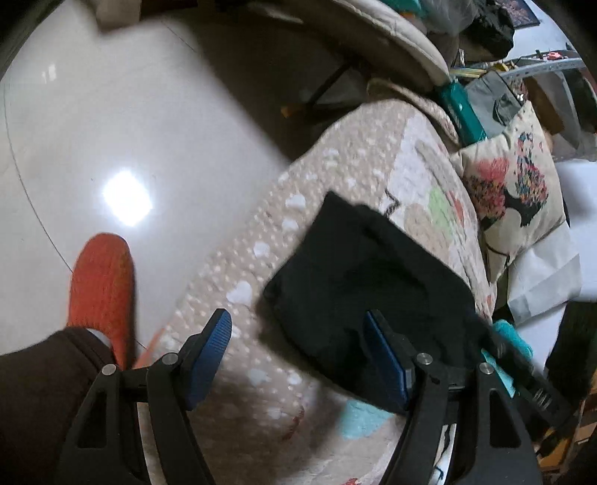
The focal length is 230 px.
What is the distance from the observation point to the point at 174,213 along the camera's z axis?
0.40 metres

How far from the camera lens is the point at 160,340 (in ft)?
0.41

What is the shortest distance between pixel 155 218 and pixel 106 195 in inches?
4.66

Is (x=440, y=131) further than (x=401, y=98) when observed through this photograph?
Yes

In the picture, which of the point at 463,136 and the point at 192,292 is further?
the point at 463,136

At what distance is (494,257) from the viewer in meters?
0.43

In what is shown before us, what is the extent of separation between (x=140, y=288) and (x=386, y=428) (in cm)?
42.7

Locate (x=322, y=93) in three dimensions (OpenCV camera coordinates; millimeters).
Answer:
(68, -435, 522)

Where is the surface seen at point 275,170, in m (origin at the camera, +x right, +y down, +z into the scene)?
(-0.058, -0.209, 0.570)

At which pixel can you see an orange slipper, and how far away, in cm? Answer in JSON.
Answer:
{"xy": [102, 287], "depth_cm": 23.7}

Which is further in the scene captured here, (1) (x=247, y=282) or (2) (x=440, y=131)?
(2) (x=440, y=131)

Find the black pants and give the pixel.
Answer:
[368, 269]

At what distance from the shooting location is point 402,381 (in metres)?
0.06

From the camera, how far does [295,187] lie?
20.0 cm

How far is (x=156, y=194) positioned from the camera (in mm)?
382

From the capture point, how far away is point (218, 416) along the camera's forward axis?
10.6cm

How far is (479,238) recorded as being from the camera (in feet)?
1.45

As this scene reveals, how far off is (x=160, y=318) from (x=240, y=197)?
310mm

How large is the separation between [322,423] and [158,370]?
0.379 feet
